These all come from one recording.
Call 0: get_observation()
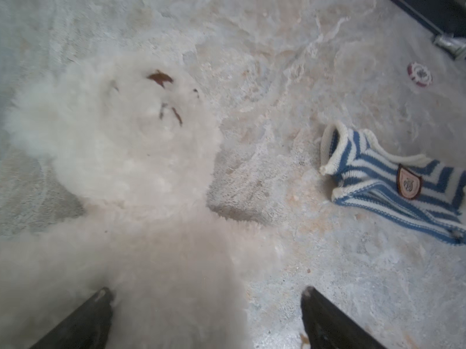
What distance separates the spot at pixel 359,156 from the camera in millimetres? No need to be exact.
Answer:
240
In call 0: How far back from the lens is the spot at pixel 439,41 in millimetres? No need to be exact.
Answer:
392
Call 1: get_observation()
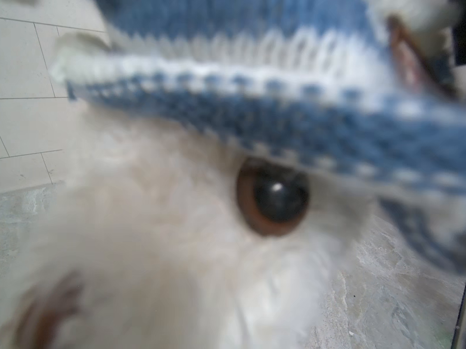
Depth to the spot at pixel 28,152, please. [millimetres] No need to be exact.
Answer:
418
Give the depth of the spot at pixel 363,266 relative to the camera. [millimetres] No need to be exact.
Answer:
452
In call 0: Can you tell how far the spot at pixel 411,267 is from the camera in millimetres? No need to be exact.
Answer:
245
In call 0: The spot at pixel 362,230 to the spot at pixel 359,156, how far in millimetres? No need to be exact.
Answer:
78
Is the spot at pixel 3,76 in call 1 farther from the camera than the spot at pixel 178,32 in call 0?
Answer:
Yes
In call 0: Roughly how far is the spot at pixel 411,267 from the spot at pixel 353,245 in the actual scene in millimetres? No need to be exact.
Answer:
74
